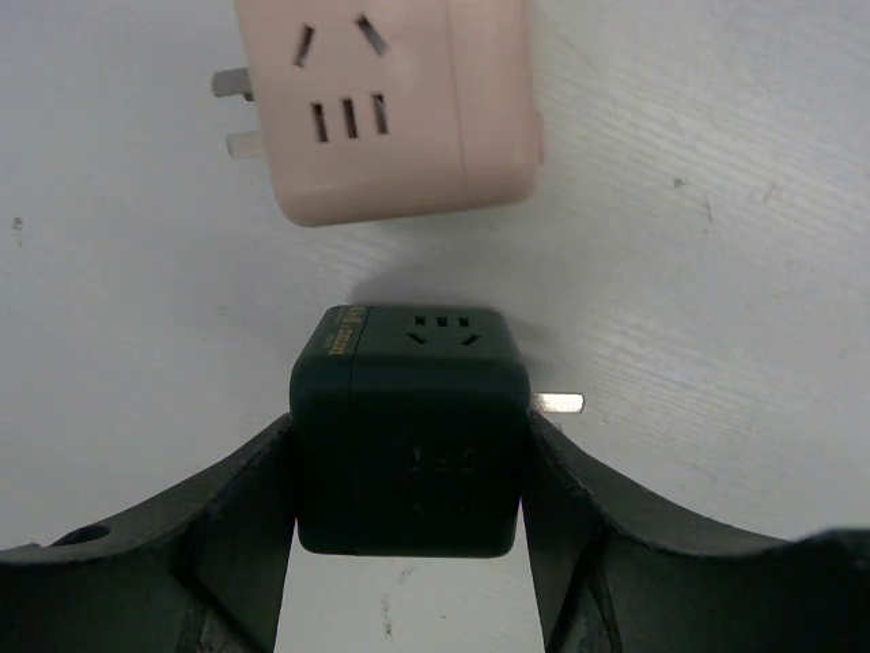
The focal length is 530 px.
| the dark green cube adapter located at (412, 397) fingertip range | 1.1 in |
